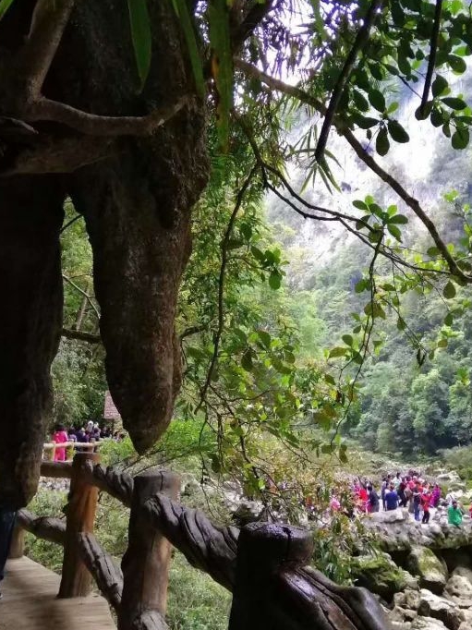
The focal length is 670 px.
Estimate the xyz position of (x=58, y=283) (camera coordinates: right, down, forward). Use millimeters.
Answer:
(-635, -115, 2419)

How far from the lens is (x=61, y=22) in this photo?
1250mm

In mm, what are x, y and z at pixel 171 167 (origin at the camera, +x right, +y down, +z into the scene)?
(-178, -407, 1839)

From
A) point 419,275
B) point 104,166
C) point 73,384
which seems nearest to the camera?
point 104,166

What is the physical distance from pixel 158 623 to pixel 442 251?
1382 mm

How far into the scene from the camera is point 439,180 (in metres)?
33.6

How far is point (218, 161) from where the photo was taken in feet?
9.33

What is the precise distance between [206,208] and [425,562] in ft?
29.9

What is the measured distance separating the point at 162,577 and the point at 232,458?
2.46 feet

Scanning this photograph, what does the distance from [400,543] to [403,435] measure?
13.9 metres

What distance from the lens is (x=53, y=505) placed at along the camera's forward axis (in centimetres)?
701

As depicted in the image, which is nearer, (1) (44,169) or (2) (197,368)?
(1) (44,169)

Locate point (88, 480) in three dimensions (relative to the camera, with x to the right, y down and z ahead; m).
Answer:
(-0.70, 0.78, 3.23)

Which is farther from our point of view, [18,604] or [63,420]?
[63,420]

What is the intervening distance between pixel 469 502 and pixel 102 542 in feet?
42.3

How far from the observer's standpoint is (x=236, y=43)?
176cm

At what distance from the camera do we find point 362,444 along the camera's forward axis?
24.6 metres

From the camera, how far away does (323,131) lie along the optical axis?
108cm

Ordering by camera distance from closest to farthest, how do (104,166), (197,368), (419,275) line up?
1. (104,166)
2. (419,275)
3. (197,368)

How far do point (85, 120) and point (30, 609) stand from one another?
254 centimetres

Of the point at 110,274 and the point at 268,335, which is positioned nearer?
the point at 110,274

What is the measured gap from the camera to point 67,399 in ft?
32.5

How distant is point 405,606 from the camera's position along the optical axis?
8.89 metres
